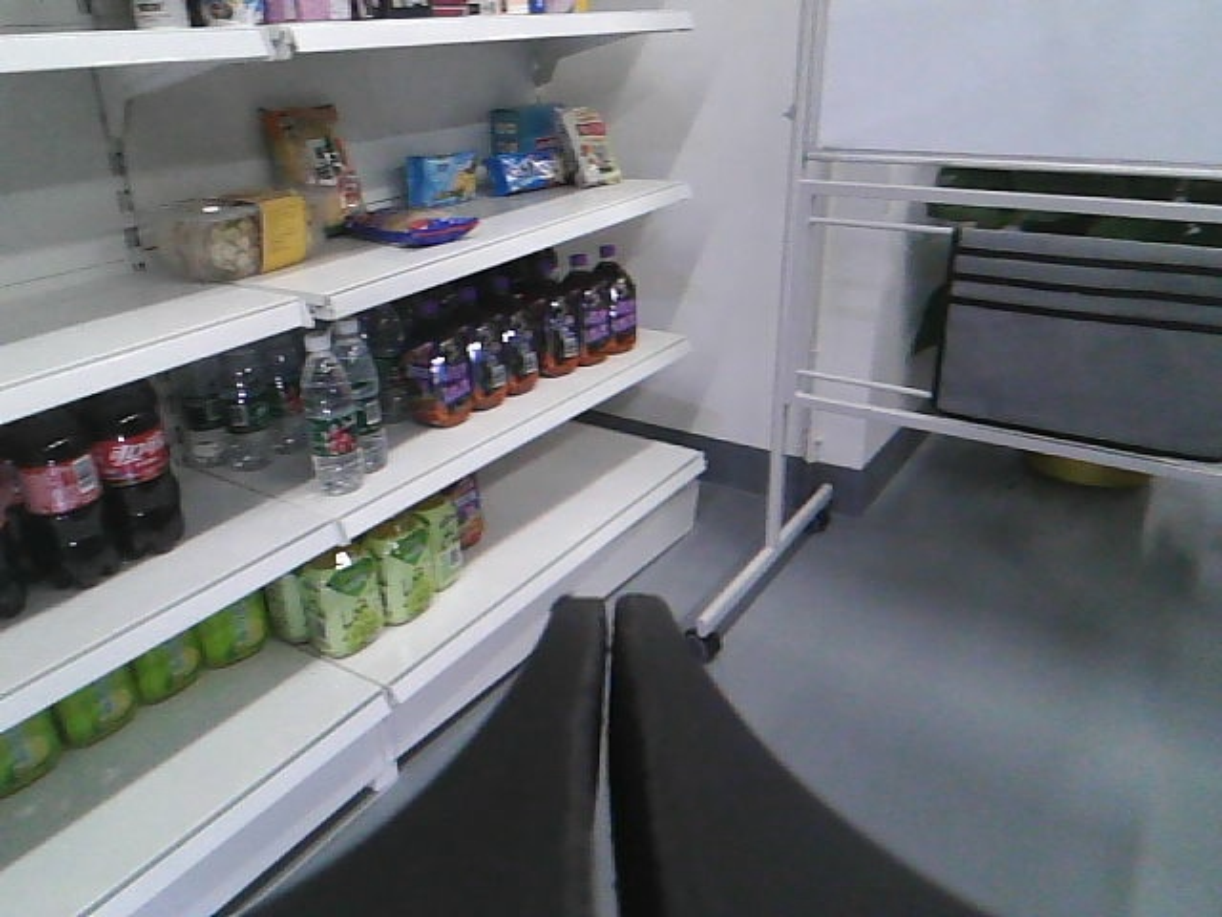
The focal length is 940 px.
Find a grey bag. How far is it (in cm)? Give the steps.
Position in the image: (1075, 339)
Endpoints: (1076, 438), (1098, 240)
Size in pixels = √((1098 − 1076)² + (438 − 240)²) = 199 px
Physical size ≈ 28.9 cm
Depth = focal length × physical size / size in pixels = 940 × 28.9 / 199 = 136.5 cm
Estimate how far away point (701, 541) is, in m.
2.018
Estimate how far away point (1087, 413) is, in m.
1.376
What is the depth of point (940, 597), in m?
1.783
